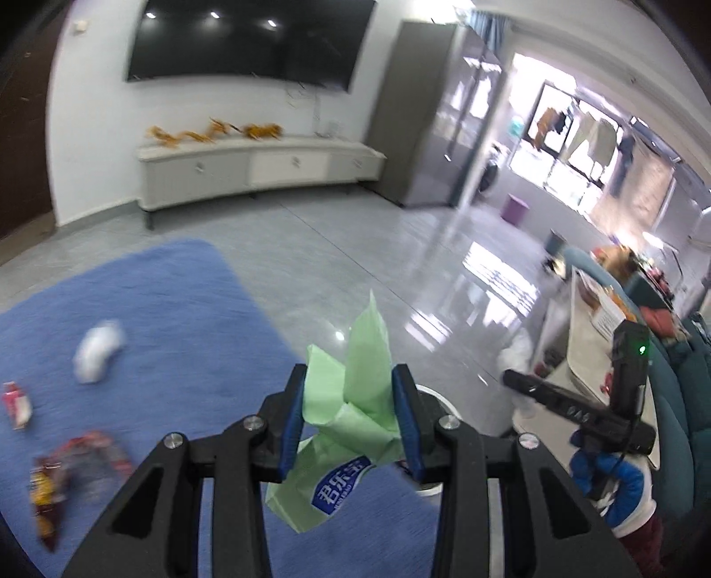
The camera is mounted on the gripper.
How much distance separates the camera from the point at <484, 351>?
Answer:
Approximately 1.099 metres.
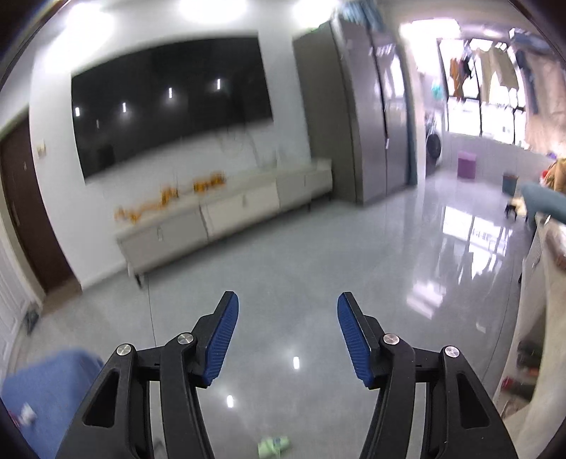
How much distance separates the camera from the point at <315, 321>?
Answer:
Approximately 0.875 metres.
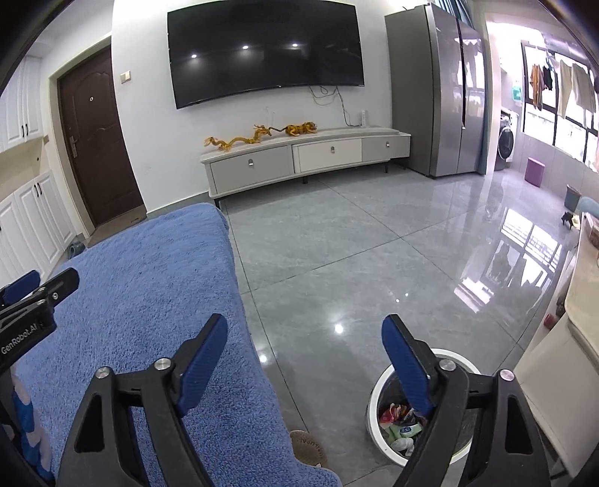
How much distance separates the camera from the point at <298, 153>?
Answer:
Approximately 1.564 metres.
